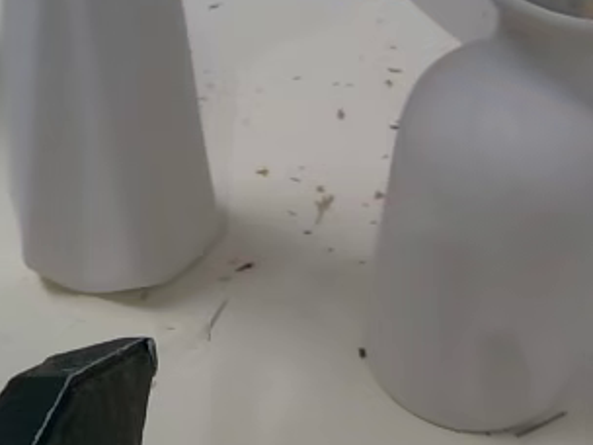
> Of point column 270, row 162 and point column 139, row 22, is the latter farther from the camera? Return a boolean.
False
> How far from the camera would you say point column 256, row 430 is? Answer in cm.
26.2 cm
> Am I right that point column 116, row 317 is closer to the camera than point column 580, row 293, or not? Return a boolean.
False
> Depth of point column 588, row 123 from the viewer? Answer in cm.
19.9 cm
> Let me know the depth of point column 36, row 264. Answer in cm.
28.9 cm
